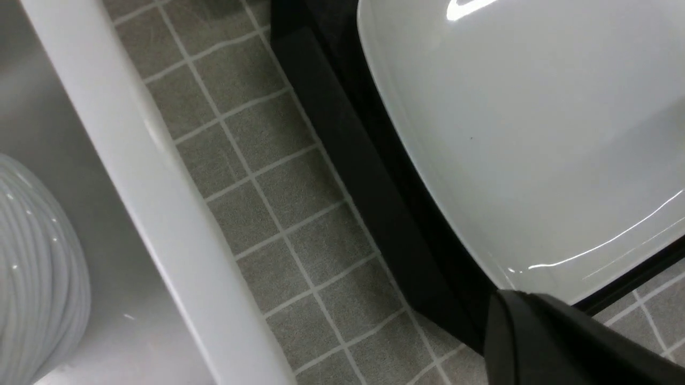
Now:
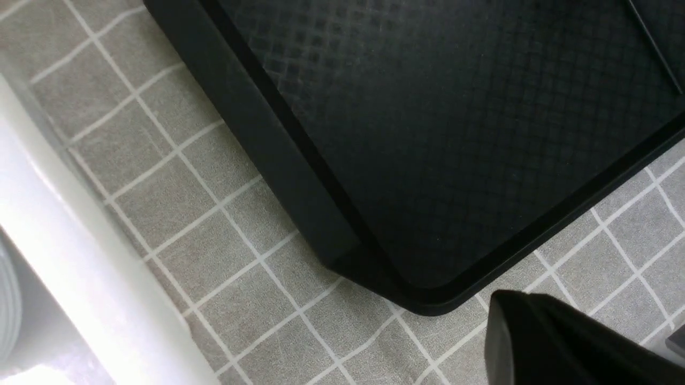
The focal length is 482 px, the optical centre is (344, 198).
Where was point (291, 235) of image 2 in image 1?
[346, 271]
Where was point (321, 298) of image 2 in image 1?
[367, 336]
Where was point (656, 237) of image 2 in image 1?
out of view
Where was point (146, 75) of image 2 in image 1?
[234, 102]
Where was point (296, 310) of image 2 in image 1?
[341, 344]
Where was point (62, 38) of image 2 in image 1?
[159, 57]
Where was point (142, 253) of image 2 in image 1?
hidden
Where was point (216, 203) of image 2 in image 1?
[279, 231]
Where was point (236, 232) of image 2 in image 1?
[294, 261]
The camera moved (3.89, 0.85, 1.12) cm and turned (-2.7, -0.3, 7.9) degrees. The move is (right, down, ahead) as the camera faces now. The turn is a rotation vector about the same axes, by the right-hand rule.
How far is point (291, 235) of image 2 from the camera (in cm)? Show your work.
In image 1: (346, 271)
Lens distortion: small
Corrected for the turn = (346, 271) rotated by (2.7, 0.3, -7.9) degrees = (357, 247)
Parallax in x = 357 − 291 = 66 px
Pixels from centre = 357 − 344 = 13 px
Depth = (focal length × move right − pixels from centre × move ahead) / parallax = (482 × 3.89 − 13 × 1.12) / 66 = (1874.98 − 14.56) / 66 = 1860.42 / 66 = 28.2 cm
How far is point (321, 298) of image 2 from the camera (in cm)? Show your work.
In image 1: (367, 336)
Lens distortion: small
Corrected for the turn = (367, 336) rotated by (2.7, 0.3, -7.9) degrees = (386, 307)
Parallax in x = 386 − 321 = 65 px
Pixels from centre = 386 − 344 = 42 px
Depth = (focal length × move right − pixels from centre × move ahead) / parallax = (482 × 3.89 − 42 × 1.12) / 65 = (1874.98 − 47.04) / 65 = 1827.94 / 65 = 28.1 cm
